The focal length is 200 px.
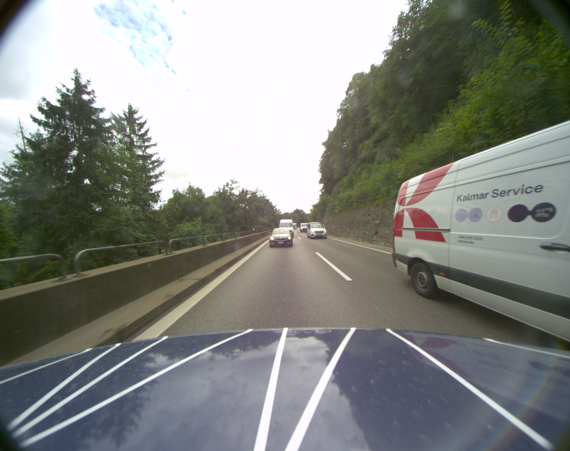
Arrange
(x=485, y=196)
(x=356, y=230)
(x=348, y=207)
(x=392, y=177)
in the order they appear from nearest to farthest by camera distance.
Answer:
(x=485, y=196)
(x=392, y=177)
(x=356, y=230)
(x=348, y=207)

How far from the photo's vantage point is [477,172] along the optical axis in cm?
313

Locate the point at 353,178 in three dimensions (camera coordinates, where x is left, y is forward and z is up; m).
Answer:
(-11.01, 32.66, 7.95)

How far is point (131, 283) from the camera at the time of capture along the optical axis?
3946mm

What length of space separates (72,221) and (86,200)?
6.00 ft

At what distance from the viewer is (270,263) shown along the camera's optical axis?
914cm

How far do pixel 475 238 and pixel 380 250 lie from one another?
2.59m

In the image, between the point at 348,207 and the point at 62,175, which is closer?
the point at 62,175

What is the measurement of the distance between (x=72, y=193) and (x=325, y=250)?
47.7ft

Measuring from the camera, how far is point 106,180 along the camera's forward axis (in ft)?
38.0

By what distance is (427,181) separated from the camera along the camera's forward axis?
13.1 ft

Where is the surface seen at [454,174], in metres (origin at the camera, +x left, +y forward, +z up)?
(-2.88, 3.43, 0.91)

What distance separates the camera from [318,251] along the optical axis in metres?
12.5

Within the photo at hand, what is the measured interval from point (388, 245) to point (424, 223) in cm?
140

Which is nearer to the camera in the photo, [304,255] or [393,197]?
[393,197]

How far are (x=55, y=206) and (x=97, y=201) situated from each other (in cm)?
188

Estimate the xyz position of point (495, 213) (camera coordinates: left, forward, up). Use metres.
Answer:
(-2.77, 2.65, 0.19)

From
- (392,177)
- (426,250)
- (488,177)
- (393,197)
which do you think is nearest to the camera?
(488,177)

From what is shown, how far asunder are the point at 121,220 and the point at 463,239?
14127 mm

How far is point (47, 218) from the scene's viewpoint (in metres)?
9.66

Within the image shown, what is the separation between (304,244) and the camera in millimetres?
17364

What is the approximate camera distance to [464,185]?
312cm
